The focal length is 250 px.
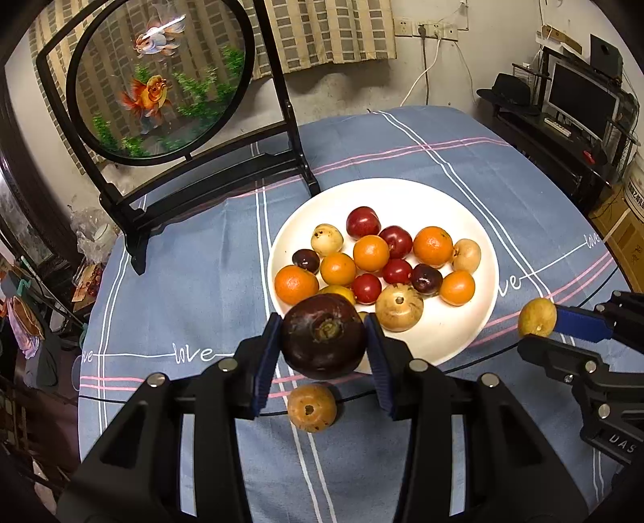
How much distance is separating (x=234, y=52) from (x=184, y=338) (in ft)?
1.26

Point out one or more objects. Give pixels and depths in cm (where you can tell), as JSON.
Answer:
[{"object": "dark purple round fruit", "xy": [322, 342], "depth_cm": 10.2}, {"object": "round goldfish screen", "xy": [161, 80], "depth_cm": 22.2}, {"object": "white plate", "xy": [463, 217], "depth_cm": 27.2}, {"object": "monitor", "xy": [580, 100]}, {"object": "brown fruit", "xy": [312, 407], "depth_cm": 18.2}, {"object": "black stand", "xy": [226, 180], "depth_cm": 38.2}]

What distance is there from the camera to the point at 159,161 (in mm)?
310

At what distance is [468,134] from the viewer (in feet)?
1.34

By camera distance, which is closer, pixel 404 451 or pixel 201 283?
pixel 404 451

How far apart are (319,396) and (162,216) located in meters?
0.40

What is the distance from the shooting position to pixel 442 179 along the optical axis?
1.121ft

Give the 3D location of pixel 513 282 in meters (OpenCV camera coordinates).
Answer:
(0.227, 0.032, 0.227)

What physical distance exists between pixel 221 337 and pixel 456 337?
249 millimetres

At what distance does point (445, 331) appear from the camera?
21.5cm

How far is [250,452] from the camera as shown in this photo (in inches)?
6.91

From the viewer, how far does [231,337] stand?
25.7 centimetres

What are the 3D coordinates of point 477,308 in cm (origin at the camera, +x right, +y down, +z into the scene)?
(15.7, 5.4, 21.0)

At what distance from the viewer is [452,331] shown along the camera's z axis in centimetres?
21.0

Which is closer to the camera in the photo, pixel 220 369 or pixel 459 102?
pixel 220 369

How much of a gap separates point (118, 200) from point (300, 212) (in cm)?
33.8

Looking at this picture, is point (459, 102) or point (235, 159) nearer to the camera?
point (235, 159)

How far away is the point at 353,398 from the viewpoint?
0.658 ft
